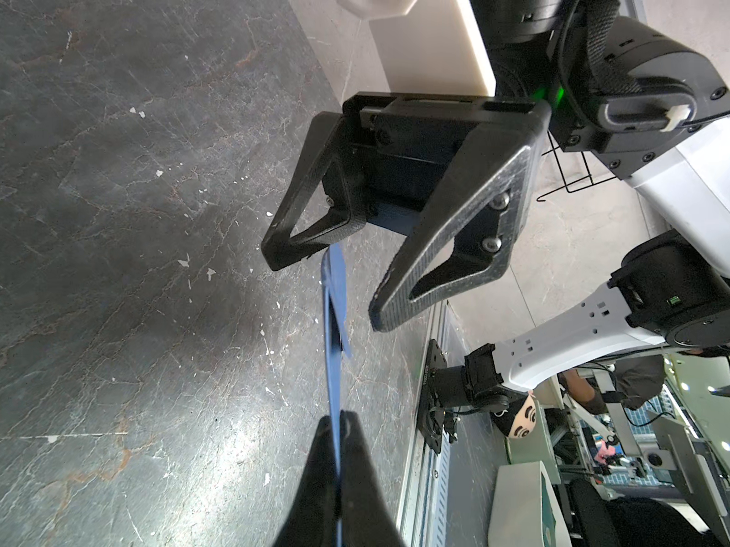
depth from camera for the envelope @ column 334, row 331
=> roughly 9.8 centimetres
The point at column 194, row 204 and the point at column 14, row 416: which is further from the camera?
=> the point at column 194, row 204
What distance is the point at column 174, row 426 from the camera at?
=> roughly 20.3 centimetres
Compute the depth of the point at column 107, row 248 in camera coordinates.
=> roughly 19.5 centimetres
Camera-to-point at column 205, row 508 range?
=> roughly 20.7 centimetres
In this photo, does the point at column 138, row 85 lie less than 50 centimetres from the point the shot was taken from? (Y/N)
=> Y
The point at column 196, row 134 is how far from the camera?
=> roughly 28.7 centimetres
